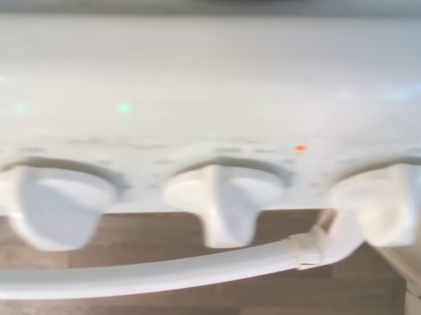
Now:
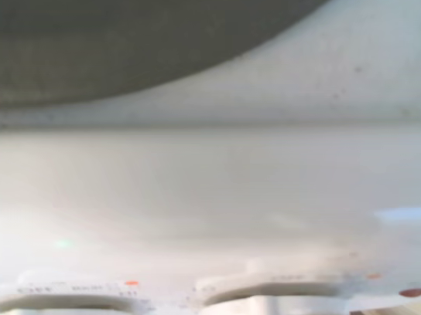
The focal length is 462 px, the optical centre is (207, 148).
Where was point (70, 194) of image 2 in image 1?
[293, 59]
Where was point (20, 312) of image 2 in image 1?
[216, 167]
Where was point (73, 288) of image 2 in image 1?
[257, 150]
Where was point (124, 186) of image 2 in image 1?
[333, 54]
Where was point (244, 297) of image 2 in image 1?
[382, 167]
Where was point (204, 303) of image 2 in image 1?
[340, 176]
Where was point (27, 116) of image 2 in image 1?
[254, 3]
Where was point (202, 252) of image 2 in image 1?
[376, 114]
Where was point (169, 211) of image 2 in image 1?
[363, 75]
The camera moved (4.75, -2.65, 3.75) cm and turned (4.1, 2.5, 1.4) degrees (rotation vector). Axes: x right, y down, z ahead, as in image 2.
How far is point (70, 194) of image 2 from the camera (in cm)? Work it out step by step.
In image 1: (293, 59)
Lens distortion: small
With the camera's turn undone = (293, 59) rotated by (-4.1, -2.5, -1.4) degrees = (270, 92)
Disparity in x = 270 - 70 = 200 px
Pixels from centre = 270 - 207 = 63 px
Depth = (focal length × move right - pixels from centre × move ahead) / disparity = (462 × 4.75 - 63 × 3.75) / 200 = (2194.5 - 236.25) / 200 = 1958.25 / 200 = 9.8 cm
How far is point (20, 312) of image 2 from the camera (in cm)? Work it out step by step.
In image 1: (216, 167)
Lens distortion: small
With the camera's turn undone = (216, 167) rotated by (-4.1, -2.5, -1.4) degrees = (197, 200)
Disparity in x = 197 - 20 = 177 px
Pixels from centre = 197 - 207 = -10 px
Depth = (focal length × move right - pixels from centre × move ahead) / disparity = (462 × 4.75 - (-10) × 3.75) / 177 = (2194.5 - (-37.5)) / 177 = 2232 / 177 = 12.6 cm
